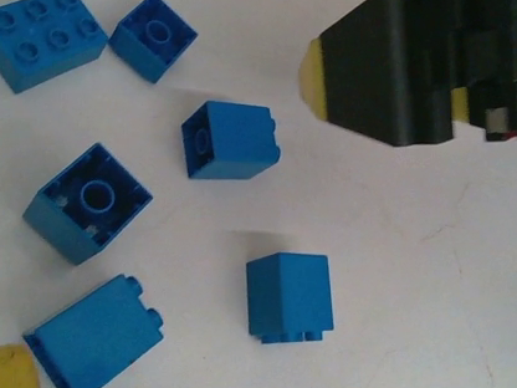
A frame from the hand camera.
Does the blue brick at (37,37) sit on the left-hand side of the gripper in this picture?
Yes.
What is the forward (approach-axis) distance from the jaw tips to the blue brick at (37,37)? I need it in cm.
15.4
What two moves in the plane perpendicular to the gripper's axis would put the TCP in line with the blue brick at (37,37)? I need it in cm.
10.7 to the left and 3.8 up
